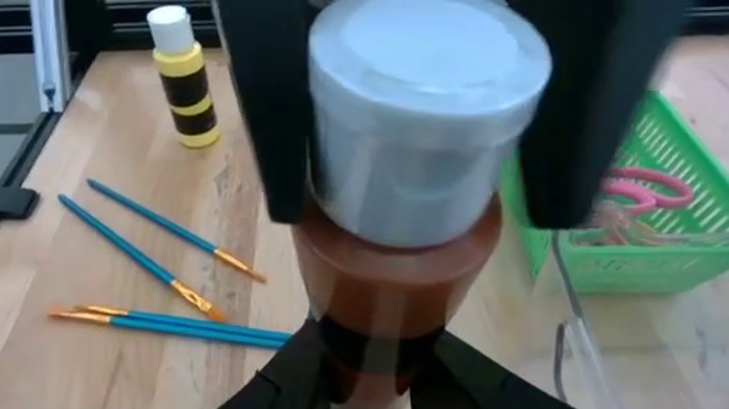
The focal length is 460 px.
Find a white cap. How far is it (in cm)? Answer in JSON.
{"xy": [164, 21], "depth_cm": 30.1}
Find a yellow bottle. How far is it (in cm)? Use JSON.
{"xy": [176, 51], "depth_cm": 31.4}
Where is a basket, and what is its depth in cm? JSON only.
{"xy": [610, 269], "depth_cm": 24.7}
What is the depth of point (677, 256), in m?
0.232
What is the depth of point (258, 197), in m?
0.337
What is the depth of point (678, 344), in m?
0.254
